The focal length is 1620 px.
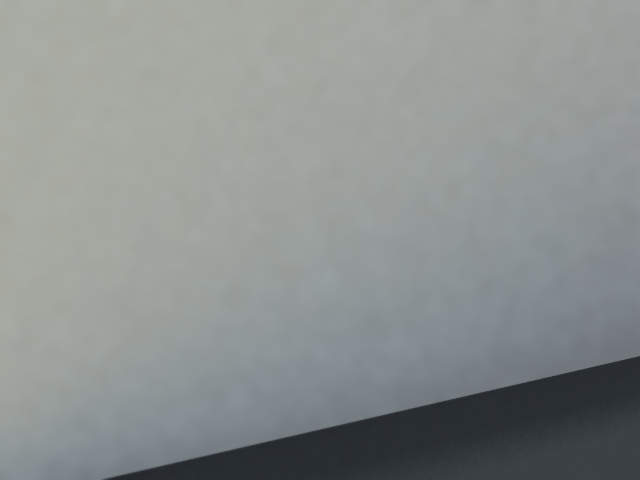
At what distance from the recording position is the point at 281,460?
1.097 ft

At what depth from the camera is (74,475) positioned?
30.9cm

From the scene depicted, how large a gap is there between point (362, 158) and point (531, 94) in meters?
0.064

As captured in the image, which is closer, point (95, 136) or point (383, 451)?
point (95, 136)

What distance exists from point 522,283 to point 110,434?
135mm

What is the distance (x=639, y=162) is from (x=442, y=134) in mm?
88

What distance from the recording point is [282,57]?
33.4cm

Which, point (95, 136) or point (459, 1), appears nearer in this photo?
point (95, 136)

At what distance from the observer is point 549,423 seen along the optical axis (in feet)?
1.237

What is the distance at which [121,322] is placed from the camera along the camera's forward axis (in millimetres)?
312

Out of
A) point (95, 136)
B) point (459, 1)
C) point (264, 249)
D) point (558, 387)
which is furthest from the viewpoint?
point (558, 387)

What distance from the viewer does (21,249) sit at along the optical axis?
292 millimetres

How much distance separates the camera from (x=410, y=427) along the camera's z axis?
1.202ft

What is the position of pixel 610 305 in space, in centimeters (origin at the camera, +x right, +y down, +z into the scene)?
(7.9, 1.8, 44.2)

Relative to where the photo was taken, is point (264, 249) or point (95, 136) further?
point (264, 249)

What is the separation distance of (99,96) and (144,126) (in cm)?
1.3

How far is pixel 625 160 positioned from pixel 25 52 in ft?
0.665

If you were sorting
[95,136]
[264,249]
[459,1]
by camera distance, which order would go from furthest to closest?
1. [459,1]
2. [264,249]
3. [95,136]

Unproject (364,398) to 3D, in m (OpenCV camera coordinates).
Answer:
(0.010, 0.036, 0.370)

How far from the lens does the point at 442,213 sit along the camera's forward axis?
1.252 ft

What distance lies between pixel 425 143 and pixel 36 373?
117 millimetres

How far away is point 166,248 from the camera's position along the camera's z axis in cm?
31.8

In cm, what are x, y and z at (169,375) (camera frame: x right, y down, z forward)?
(-3.0, 2.7, 32.4)
